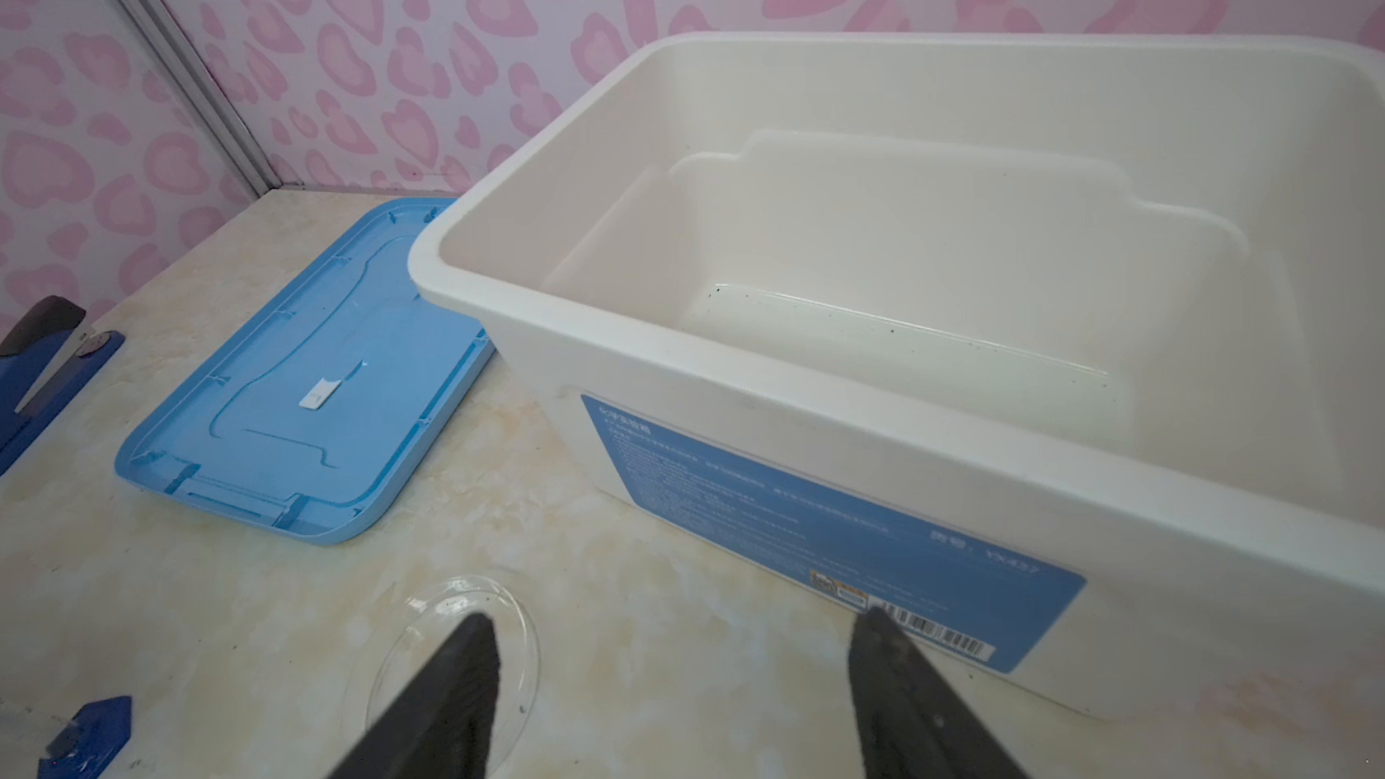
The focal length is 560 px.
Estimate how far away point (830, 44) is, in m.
0.300
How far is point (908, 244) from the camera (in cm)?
34.2
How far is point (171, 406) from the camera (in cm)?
43.9
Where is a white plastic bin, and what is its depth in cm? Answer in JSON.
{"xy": [999, 326], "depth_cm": 34.4}
